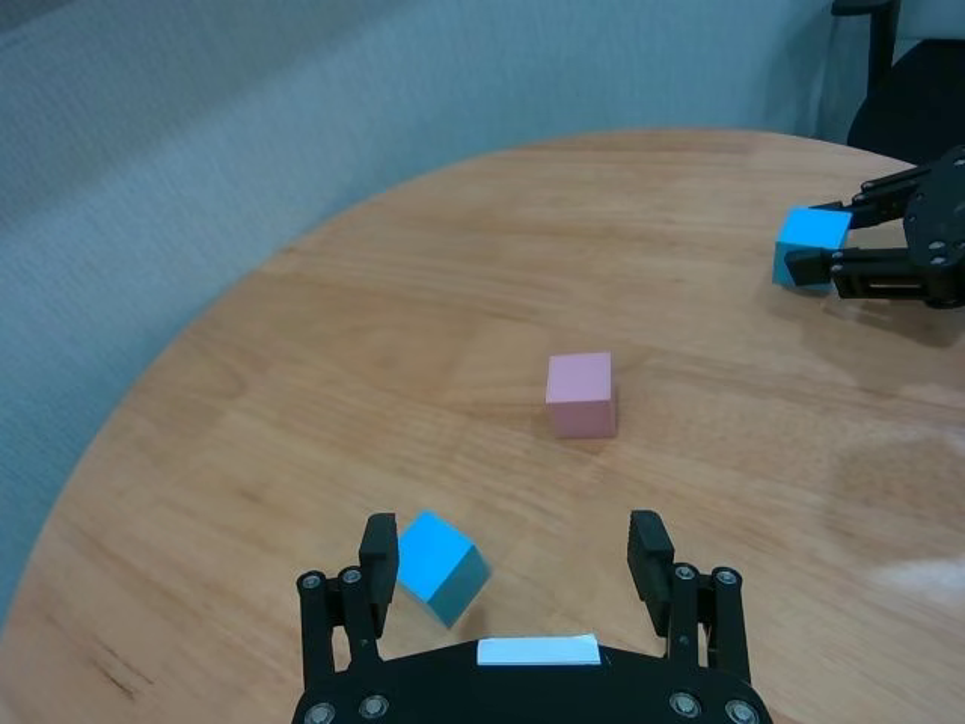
(1) Ignore everything else; how wide is the pink cube seen at [581, 400]? Answer in cm.
Solution: about 3.1 centimeters
(2) Before the grasp: does the block seen at [444, 572] fit within a 2.1 centimeters grip aperture?
Solution: no
(3) Work out how far the pink cube seen at [581, 400] is from the camera's viewpoint. Answer in cm.
Solution: about 27.5 centimeters
